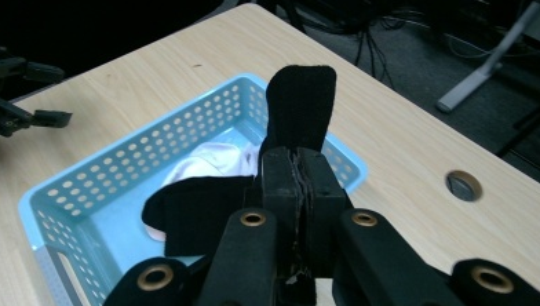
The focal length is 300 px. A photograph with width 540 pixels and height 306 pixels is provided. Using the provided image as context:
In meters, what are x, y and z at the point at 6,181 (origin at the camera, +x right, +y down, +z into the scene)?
(-0.350, 0.037, 0.388)

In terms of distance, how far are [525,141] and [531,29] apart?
0.483 meters

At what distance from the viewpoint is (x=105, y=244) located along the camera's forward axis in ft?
1.126

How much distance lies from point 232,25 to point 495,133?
4.162 ft

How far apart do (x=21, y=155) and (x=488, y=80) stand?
6.001ft

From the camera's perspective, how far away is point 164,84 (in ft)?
1.650

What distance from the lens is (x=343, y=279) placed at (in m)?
0.072

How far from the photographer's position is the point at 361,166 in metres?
0.322

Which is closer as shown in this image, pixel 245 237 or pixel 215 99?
pixel 245 237

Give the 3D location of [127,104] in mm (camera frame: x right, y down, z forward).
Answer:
(-229, -79, 475)

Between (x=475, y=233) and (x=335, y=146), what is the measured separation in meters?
0.214

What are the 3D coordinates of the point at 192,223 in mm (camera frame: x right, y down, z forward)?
(-88, 80, 336)

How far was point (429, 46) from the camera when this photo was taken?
5.408 feet

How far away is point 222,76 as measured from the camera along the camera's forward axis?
0.520m

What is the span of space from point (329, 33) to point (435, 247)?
1.582 meters

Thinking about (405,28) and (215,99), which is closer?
(215,99)

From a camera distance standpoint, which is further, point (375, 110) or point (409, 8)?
point (409, 8)

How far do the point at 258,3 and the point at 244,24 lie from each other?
111.9cm

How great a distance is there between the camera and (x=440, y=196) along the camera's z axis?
1.312 feet

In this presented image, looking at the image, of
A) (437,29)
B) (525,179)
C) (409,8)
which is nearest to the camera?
(525,179)

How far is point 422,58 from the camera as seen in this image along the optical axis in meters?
1.585

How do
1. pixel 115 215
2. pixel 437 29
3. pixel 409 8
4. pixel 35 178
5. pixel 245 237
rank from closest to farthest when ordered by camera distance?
pixel 245 237
pixel 115 215
pixel 35 178
pixel 437 29
pixel 409 8

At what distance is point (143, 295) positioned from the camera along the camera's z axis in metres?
0.051
